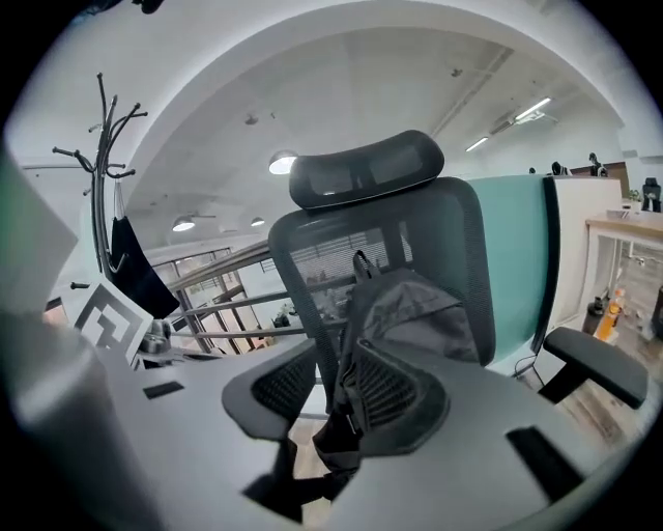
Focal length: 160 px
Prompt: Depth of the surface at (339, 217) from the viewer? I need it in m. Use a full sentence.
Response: As far as I can tell, the surface at (339, 217) is 0.35 meters from the camera.

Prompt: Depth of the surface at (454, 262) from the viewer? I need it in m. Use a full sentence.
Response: As far as I can tell, the surface at (454, 262) is 0.31 meters from the camera.

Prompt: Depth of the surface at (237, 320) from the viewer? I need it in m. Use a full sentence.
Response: As far as I can tell, the surface at (237, 320) is 5.19 meters from the camera.

